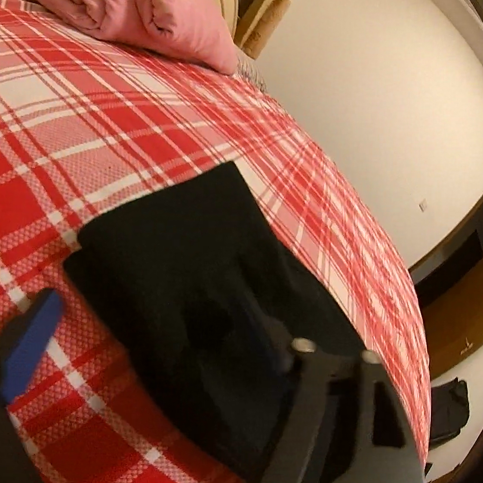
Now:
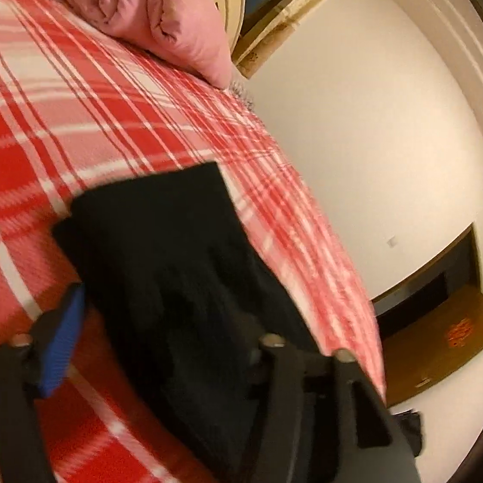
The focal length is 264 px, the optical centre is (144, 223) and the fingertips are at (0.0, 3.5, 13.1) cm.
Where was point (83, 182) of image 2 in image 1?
[93, 206]
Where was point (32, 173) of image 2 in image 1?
[37, 207]
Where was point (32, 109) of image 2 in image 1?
[30, 135]
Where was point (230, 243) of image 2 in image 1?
[258, 245]
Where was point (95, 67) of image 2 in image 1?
[93, 78]
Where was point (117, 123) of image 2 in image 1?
[123, 133]
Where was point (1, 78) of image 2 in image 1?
out of view
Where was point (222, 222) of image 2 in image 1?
[247, 225]
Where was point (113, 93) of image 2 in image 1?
[116, 101]
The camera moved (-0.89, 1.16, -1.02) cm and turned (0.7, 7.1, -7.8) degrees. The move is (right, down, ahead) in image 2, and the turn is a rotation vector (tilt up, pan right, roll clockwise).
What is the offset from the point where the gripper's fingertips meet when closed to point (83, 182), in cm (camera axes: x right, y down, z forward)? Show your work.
In image 1: (93, 206)
Lens distortion: small
With the camera's turn undone = (93, 206) rotated by (-0.7, -7.1, 7.8) degrees = (61, 199)
Shift in x = 61 - 83 = -22 px
Pixels from centre = 61 - 144 = -83 px
Depth = (focal length × move right - pixels from centre × move ahead) / shift = (264 × (-0.89) - (-83) × (-1.02)) / (-22) = (-234.96 - 84.66) / (-22) = -319.62 / (-22) = 14.5 cm
Right of the camera = (x - centre x) × depth / focal length = (83 - 144) × 14.5 / 264 = -3.4 cm
Down from the camera = (y - centre y) × depth / focal length = (182 - 223) × 14.5 / 264 = -2.3 cm
From the fingertips = (right, down, depth) - fingertips = (-3.4, -2.3, 14.5) - (0.0, 3.5, 13.1) = (-3.4, -5.8, 1.4) cm
Would closing now pinch that exact spot? no
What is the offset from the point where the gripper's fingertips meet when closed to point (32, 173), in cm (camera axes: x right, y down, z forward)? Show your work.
In image 1: (37, 207)
Lens distortion: too large to triangulate
Depth by eye ≈ 13.6 cm
Right of the camera ≈ -6.2 cm
Down from the camera ≈ -2.8 cm
From the fingertips = (right, down, depth) - fingertips = (-6.2, -2.8, 13.6) - (0.0, 3.5, 13.1) = (-6.2, -6.3, 0.5) cm
Would closing now pinch that exact spot? no
